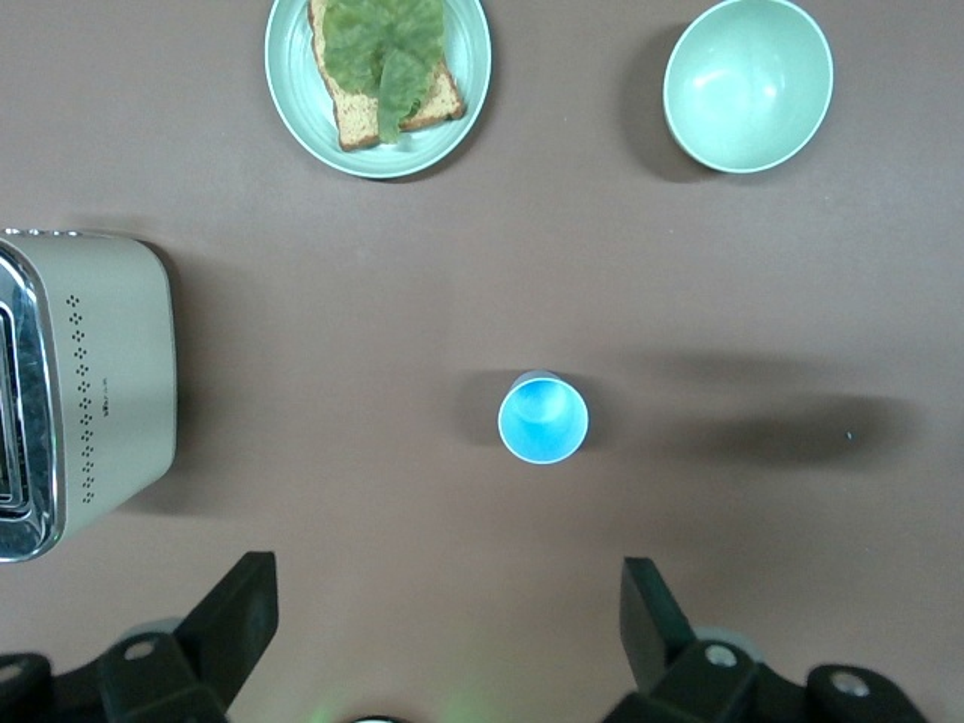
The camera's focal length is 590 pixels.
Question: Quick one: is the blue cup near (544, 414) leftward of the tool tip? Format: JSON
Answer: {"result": false}

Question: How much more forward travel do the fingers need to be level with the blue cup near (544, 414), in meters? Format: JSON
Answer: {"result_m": 0.412}

